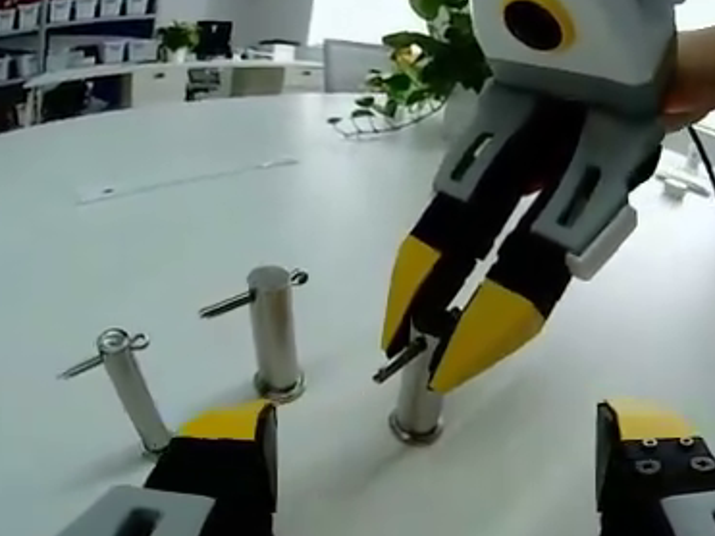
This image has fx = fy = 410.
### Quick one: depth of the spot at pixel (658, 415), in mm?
82 millimetres

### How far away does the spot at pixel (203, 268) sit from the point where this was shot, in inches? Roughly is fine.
11 inches

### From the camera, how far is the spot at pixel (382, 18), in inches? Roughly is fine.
128 inches

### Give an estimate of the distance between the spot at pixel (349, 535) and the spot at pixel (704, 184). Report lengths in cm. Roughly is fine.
121 centimetres

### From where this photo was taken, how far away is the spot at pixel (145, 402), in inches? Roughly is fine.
6 inches

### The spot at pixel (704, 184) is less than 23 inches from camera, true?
no

